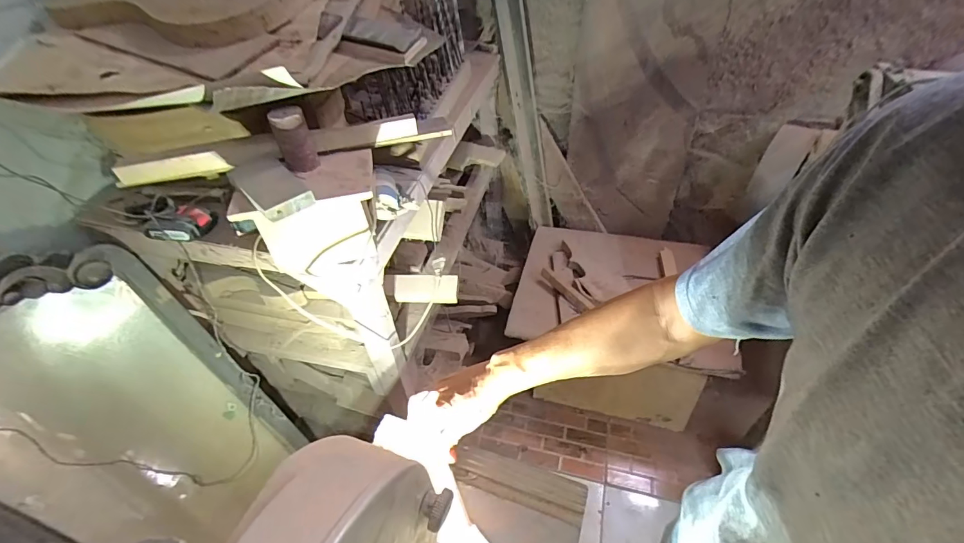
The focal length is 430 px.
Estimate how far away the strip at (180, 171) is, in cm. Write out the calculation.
Endpoints: (117, 182), (233, 165)
Actual size ≈ 17.4 cm
Apparent size = √((233 − 117)² + (182 − 165)²) = 117 px
Depth = focal length × actual size / apparent size = 430 × 17.4 / 117 = 63.9 cm
